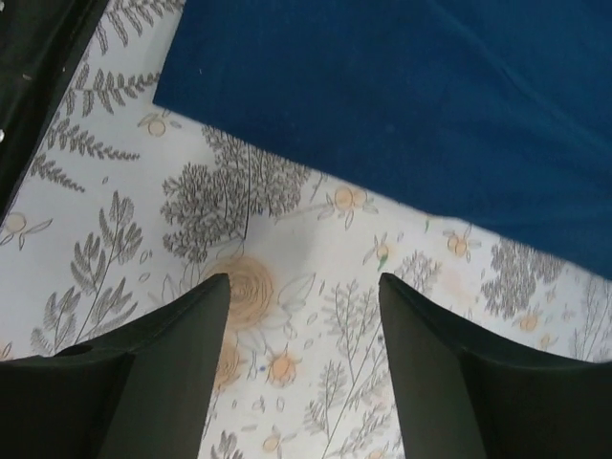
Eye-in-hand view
<question>Can you tell me whether pixel <594, 251> or pixel <450, 433> is closer to the camera?</question>
<answer>pixel <450, 433></answer>
<question>Can you tell me whether pixel <579, 135> or pixel <301, 207> is closer to the camera?</question>
<answer>pixel <301, 207></answer>
<question>Can you tell me whether pixel <255, 32> or pixel <187, 359> is closer to the camera?</question>
<answer>pixel <187, 359></answer>
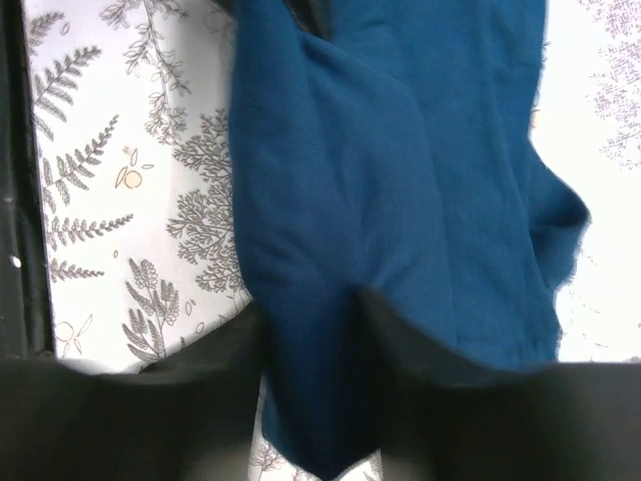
<question>Can you tell me whether pixel <351, 114> or pixel <540, 59> is closer to the camera?</question>
<answer>pixel <351, 114></answer>
<question>Can you tell me whether pixel <15, 102> or pixel <610, 113> is closer to the camera?</question>
<answer>pixel <15, 102></answer>
